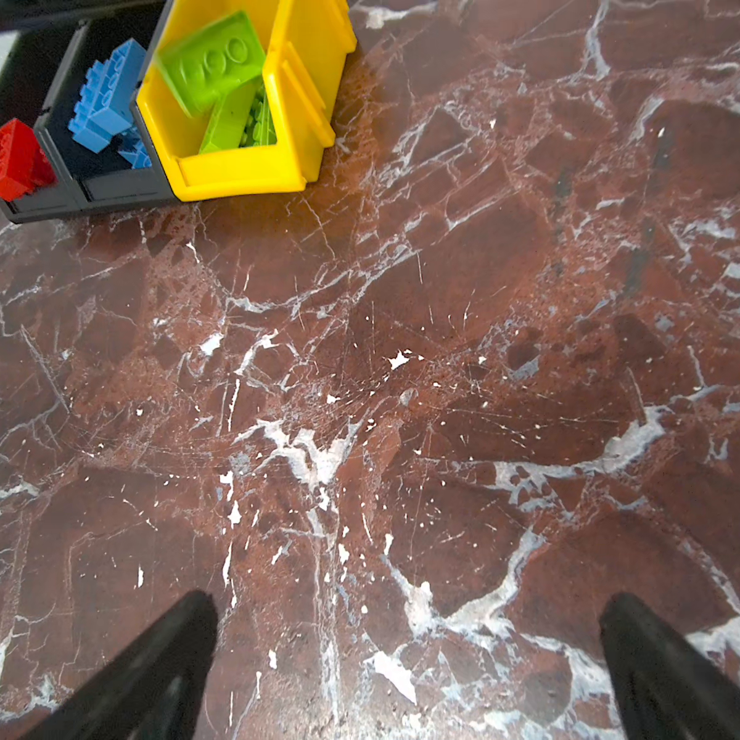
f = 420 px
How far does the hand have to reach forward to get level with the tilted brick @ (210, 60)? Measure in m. 0.298 m
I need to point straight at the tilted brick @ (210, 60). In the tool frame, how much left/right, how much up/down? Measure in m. 0.143 m to the left, 0.141 m up
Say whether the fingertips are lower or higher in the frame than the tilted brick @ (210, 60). lower
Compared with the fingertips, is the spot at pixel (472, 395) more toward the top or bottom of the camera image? top
